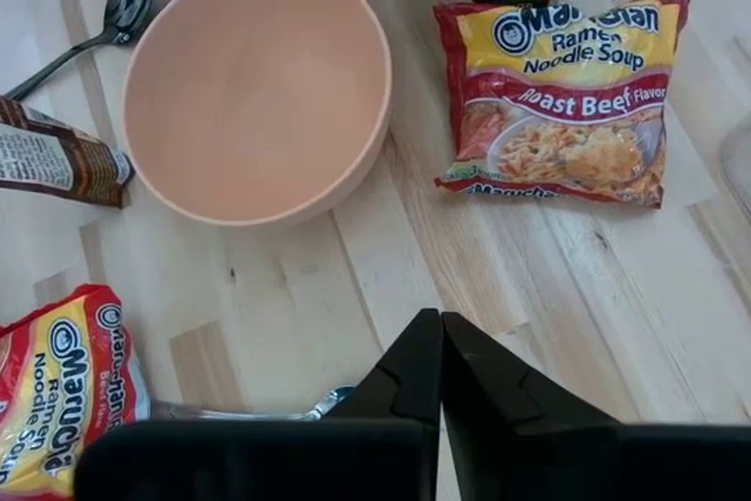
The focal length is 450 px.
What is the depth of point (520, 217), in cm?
27.7
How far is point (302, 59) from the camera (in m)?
0.294
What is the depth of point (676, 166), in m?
0.268
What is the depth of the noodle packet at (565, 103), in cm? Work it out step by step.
Real size: about 11.3 cm
Edges: (451, 103), (664, 103)
Size in pixels = 664 - 451 = 213 px
Depth = focal length * real size / size in pixels = 450 * 11.3 / 213 = 23.9 cm
